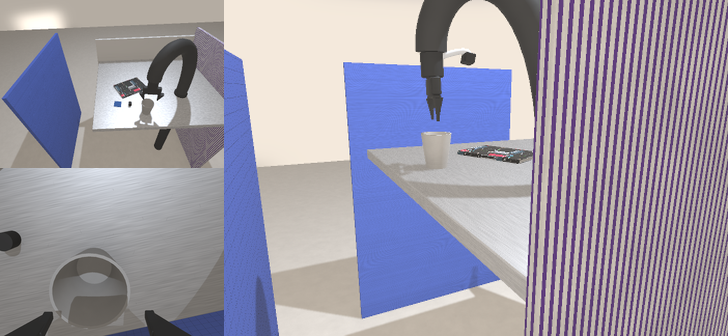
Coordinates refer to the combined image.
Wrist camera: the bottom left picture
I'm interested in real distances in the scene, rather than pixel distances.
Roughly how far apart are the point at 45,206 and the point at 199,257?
0.746ft

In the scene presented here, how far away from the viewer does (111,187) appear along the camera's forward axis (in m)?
0.25

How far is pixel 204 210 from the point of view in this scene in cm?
26.0

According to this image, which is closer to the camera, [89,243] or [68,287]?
[68,287]

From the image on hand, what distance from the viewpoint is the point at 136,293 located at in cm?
28.2

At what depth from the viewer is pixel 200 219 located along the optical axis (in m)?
0.26

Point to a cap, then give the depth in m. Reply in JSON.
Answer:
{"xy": [9, 240], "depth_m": 0.232}

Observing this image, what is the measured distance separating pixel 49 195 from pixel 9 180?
0.05 m

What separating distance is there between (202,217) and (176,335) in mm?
196

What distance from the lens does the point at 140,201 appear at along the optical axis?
254mm

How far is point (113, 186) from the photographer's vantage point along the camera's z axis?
0.815 ft

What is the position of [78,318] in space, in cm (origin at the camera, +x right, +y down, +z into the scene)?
(-3.5, 7.0, 19.8)

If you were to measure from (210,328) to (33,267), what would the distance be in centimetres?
71.4

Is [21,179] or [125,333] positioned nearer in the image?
[21,179]

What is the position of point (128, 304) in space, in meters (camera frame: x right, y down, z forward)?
(0.025, 0.079, 0.285)

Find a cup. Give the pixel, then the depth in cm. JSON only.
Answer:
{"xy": [90, 289], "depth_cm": 25.4}

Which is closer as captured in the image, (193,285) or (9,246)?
(9,246)

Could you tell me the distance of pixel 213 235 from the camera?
26.9 centimetres

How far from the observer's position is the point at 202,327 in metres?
0.73
